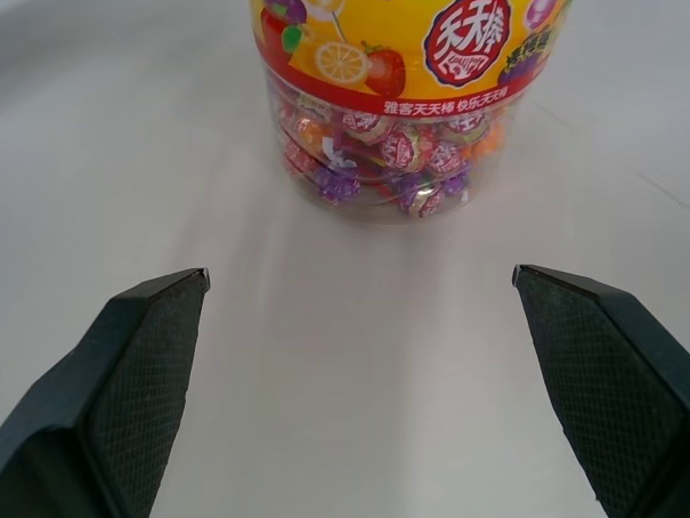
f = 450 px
[request] depth from camera for the surface at <617, 478>
Report lengths in millimetres.
[reply] 67 millimeters or so.
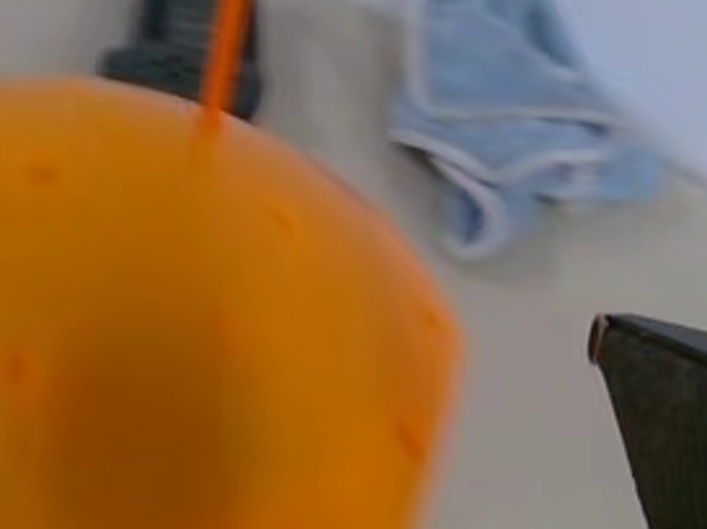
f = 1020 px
[request] depth from camera for the surface at <445, 194>
Report lengths in millimetres.
[reply] 568 millimeters or so.
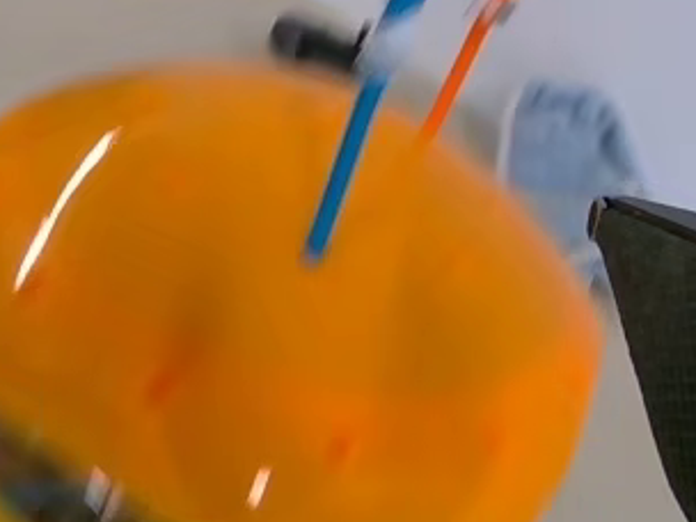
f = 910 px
[request] depth from camera for the surface at <21, 271>
Report lengths in millimetres.
[reply] 168 millimeters or so.
